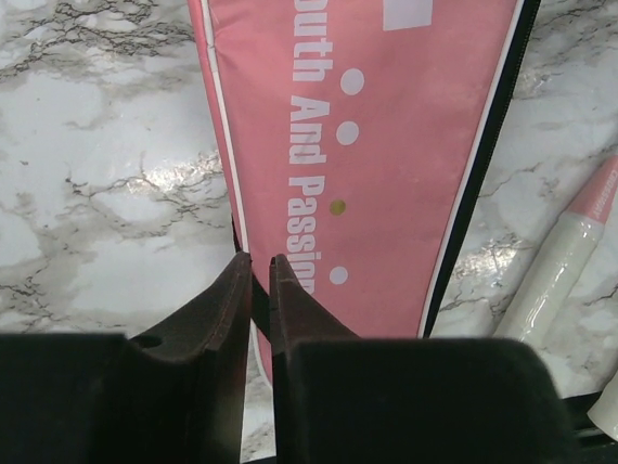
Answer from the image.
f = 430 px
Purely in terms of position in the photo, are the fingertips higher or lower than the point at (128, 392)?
higher
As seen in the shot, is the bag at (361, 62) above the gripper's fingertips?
yes
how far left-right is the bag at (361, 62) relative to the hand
right: 4.4 cm
